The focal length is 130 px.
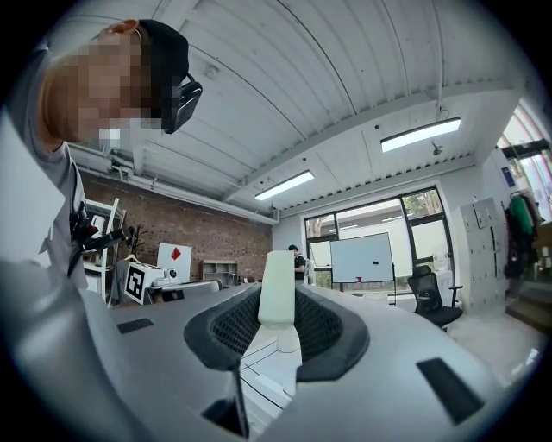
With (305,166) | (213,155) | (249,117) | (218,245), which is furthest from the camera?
(218,245)

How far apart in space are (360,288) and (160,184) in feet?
16.06

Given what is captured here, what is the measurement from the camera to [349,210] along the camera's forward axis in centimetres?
326.7

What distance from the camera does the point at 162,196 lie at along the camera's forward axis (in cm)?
216.6

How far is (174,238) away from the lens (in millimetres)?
2239

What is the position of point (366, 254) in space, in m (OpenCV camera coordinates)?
(1.749, 0.648, 2.239)

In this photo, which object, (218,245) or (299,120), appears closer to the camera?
(299,120)

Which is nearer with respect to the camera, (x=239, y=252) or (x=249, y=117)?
(x=249, y=117)

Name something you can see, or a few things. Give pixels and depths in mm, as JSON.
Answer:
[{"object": "pale food block", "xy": [279, 274], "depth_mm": 98}]

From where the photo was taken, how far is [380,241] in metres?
2.10

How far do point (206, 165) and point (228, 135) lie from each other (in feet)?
2.73

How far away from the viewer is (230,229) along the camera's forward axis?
3.33m

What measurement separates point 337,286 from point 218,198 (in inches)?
151.68

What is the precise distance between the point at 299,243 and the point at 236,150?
114.83 inches

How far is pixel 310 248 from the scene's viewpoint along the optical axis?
3.80 metres

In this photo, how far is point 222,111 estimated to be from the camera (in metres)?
1.20

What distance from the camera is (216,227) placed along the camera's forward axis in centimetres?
303.8

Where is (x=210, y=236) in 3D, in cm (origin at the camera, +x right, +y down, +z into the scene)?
(-156.1, 36.9, 286.3)
